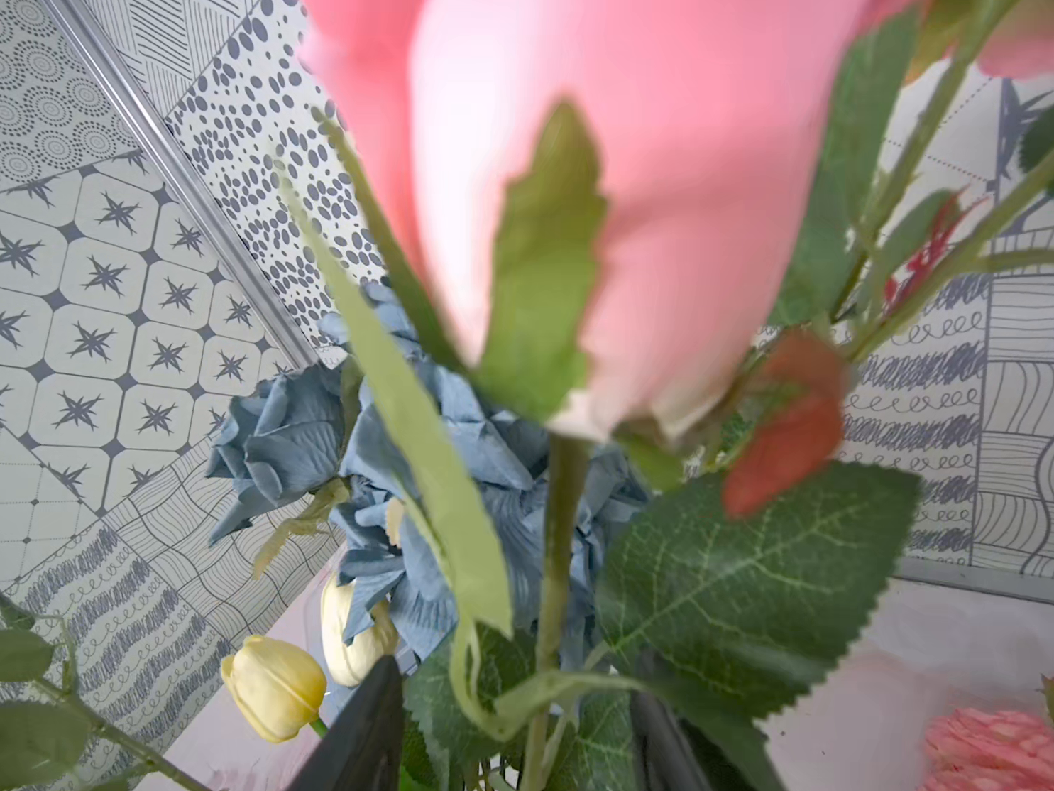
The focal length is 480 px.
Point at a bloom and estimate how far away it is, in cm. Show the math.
Location: (272, 674)
Edge pixels: (243, 642), (307, 723)
Apparent span = √((307 - 243)² + (723 - 642)²) = 103 px
Actual span ≈ 4.4 cm
Distance from the camera = focal length × actual span / apparent span = 480 × 4.4 / 103 = 20.5 cm
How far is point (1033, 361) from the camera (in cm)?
30.1
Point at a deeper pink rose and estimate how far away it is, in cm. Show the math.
Location: (1015, 742)
Edge pixels: (1007, 770), (1020, 712)
Apparent span = √((1020 - 1007)² + (770 - 712)²) = 59 px
Actual span ≈ 3.4 cm
Distance from the camera = focal length × actual span / apparent span = 480 × 3.4 / 59 = 27.7 cm
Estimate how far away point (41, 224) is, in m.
0.56
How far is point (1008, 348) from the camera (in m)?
0.30
